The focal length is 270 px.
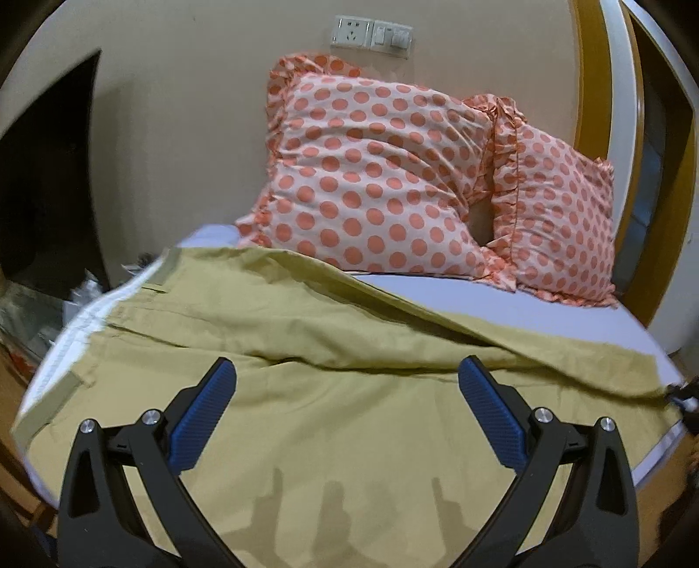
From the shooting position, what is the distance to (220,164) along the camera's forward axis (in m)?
0.525

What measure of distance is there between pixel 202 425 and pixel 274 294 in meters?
0.270

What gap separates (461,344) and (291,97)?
508 millimetres

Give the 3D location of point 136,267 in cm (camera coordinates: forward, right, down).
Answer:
(62.1, -63.3, -5.6)

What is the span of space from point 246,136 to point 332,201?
0.301m

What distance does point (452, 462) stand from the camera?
168mm

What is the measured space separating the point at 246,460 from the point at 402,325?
0.204m

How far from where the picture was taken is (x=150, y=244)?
1.995 feet

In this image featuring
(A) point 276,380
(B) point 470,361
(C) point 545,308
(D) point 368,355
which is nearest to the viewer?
(B) point 470,361

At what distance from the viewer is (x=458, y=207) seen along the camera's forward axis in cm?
49.1

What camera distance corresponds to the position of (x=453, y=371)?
256 mm

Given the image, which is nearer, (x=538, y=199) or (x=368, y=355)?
(x=368, y=355)

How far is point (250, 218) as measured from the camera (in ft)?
1.435

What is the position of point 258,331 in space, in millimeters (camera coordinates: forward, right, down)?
(242, -84, 43)

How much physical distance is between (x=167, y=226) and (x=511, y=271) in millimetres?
830

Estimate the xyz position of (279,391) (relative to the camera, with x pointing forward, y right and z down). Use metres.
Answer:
(0.207, -0.057, 0.087)

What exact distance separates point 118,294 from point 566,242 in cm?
78.0

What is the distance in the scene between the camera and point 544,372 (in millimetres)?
258

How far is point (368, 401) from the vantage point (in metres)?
0.217

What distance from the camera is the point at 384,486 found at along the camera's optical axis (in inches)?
5.92

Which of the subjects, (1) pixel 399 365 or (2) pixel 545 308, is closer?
(1) pixel 399 365

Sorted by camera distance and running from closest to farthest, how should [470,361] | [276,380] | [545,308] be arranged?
[470,361]
[276,380]
[545,308]

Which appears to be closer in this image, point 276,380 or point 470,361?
point 470,361
